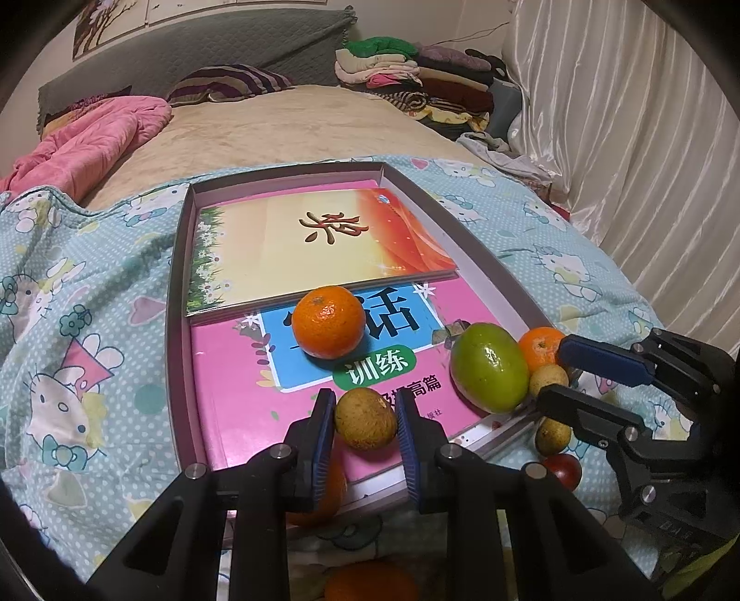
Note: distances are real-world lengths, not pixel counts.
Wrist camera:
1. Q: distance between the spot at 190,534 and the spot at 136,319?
Best guess: 0.17 meters.
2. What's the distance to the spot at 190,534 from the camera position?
It's roughly 0.04 meters from the lens.
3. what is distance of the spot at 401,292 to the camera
Depth: 0.20 meters.
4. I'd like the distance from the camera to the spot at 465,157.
Depth: 0.51 meters.
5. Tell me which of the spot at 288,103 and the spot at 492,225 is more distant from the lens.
The spot at 288,103 sits farther back.
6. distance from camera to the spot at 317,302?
Maybe 0.14 meters.
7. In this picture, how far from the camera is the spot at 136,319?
The depth is 0.15 meters.
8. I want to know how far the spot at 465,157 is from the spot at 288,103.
0.64 meters
